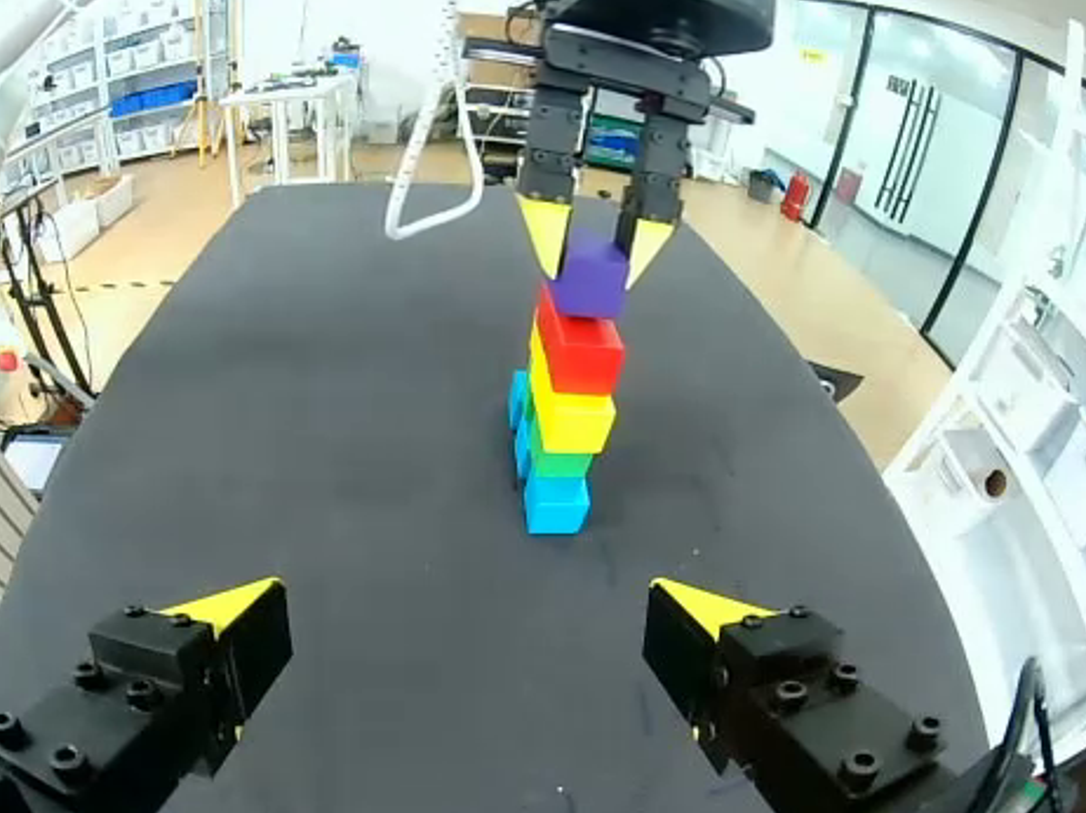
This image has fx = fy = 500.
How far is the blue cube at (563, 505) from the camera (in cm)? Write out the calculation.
Physical span: about 3.5 cm
Edge pixels: (525, 505), (588, 505)
Span in pixels = 588 - 525 = 63 px
Depth = focal length * physical span / span in pixels = 500 * 3.5 / 63 = 27.8 cm
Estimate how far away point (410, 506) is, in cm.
29.0
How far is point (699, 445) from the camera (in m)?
0.35
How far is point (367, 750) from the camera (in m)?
0.18
